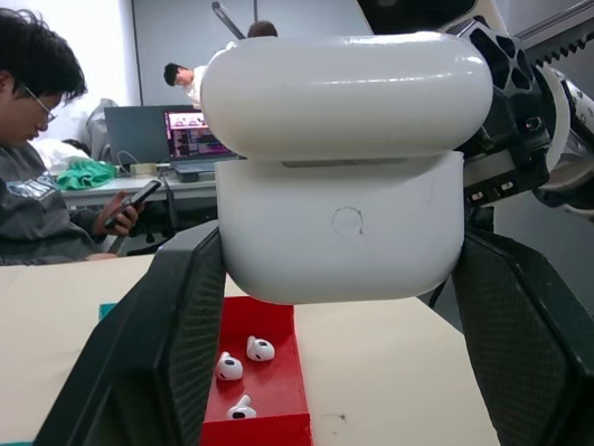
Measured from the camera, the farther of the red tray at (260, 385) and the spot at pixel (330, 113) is the red tray at (260, 385).
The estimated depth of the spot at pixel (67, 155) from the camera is 146.3 centimetres.
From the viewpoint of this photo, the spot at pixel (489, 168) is 13.3 centimetres away.
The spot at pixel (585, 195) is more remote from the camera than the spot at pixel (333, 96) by 17.5 centimetres.
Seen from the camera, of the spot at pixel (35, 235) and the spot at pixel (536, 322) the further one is the spot at pixel (35, 235).
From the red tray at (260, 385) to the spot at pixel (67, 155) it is 141.5 centimetres.
